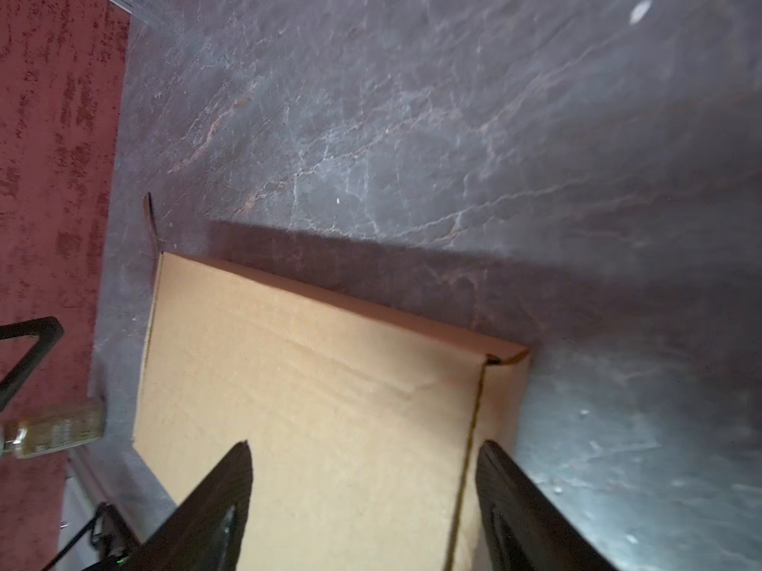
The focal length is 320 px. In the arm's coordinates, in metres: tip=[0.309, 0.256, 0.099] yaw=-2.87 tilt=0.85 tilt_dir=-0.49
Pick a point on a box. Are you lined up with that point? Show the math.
Box: pixel (363, 395)
Spot straight below the gripper: (425, 426)
Gap right in the image ≈ -0.029 m
Gap up in the image ≈ 0.006 m
Image right, in the arm's axes = (cos(yaw), sin(yaw)) = (cos(-2.87), sin(-2.87)) = (-0.963, -0.268)
Image up, in the arm's axes = (-sin(yaw), cos(yaw)) = (0.268, -0.963)
Move = gap right × image right + gap up × image up = -0.029 × (-0.963, -0.268) + 0.006 × (0.268, -0.963) = (0.030, 0.002) m
Goal = tip + move = (0.309, 0.256) + (0.030, 0.002) = (0.339, 0.258) m
Length of the move = √(0.030² + 0.002²) = 0.030 m
Lined up (within 0.02 m)? 0.030 ≥ 0.02, so no
